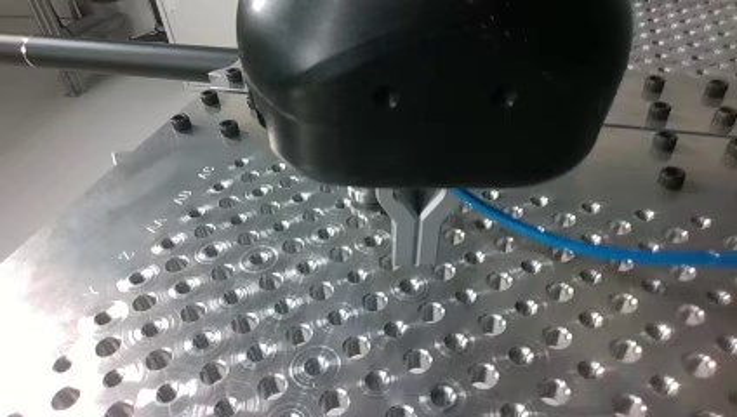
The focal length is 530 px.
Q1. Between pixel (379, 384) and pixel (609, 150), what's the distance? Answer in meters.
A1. They're about 0.162 meters apart.

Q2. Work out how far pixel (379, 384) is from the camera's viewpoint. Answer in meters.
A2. It's roughly 0.159 meters from the lens.

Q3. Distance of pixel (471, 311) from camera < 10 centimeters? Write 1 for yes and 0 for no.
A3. 0

